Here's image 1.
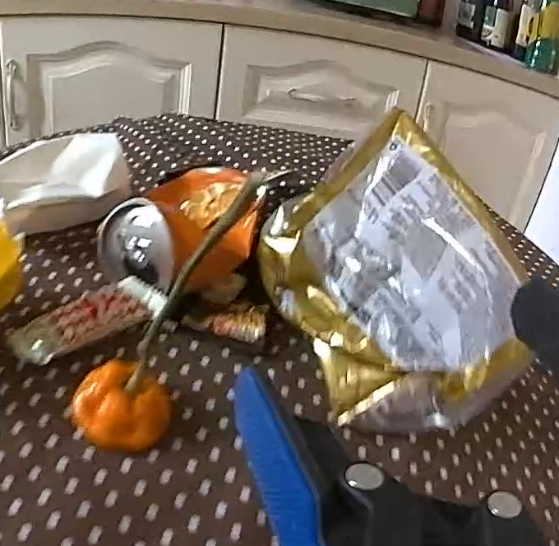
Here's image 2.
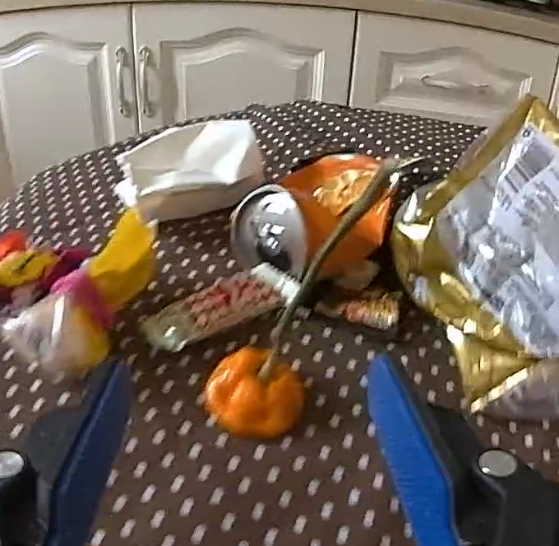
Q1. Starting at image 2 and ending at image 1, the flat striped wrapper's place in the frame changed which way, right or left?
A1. left

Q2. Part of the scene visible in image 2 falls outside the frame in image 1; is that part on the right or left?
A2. left

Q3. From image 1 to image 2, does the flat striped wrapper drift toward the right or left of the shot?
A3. right

